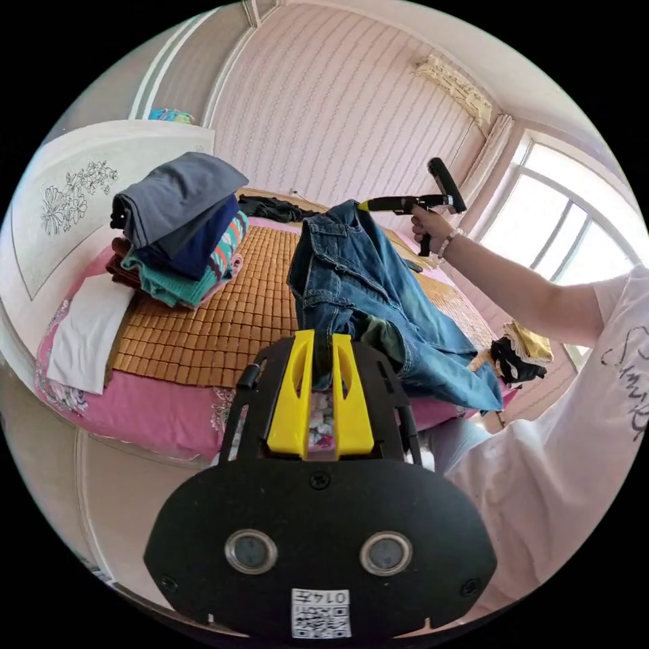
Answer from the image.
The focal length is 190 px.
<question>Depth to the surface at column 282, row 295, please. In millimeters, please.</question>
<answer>606 mm</answer>
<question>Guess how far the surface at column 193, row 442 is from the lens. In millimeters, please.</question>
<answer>282 mm</answer>
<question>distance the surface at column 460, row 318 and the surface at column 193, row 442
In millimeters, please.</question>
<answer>1440 mm</answer>
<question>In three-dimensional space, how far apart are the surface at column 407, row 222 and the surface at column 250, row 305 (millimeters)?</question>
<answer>2700 mm</answer>
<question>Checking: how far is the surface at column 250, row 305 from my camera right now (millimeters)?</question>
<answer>522 mm</answer>
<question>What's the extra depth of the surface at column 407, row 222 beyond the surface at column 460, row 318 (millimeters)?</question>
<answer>1226 mm</answer>
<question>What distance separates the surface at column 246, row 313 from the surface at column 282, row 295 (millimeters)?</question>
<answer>150 mm</answer>
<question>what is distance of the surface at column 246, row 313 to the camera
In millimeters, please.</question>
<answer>498 mm</answer>
